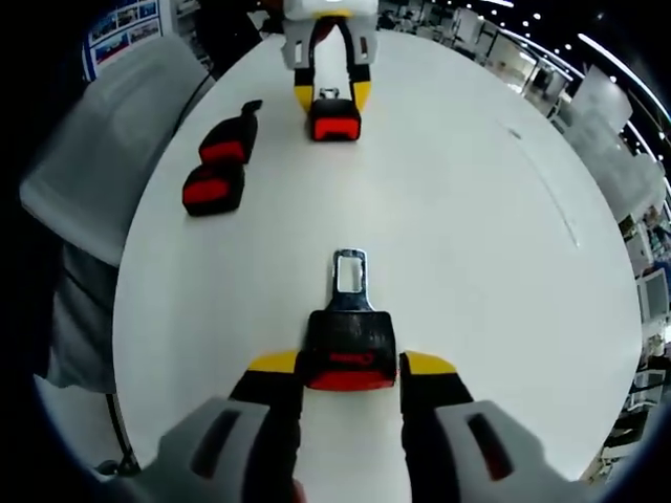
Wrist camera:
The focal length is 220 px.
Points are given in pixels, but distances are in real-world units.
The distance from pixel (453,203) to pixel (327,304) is 0.153 meters.
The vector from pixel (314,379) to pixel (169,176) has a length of 0.256 meters.
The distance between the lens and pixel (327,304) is 0.146 meters.
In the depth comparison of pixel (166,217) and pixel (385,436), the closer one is pixel (385,436).
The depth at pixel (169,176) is 0.186 meters.
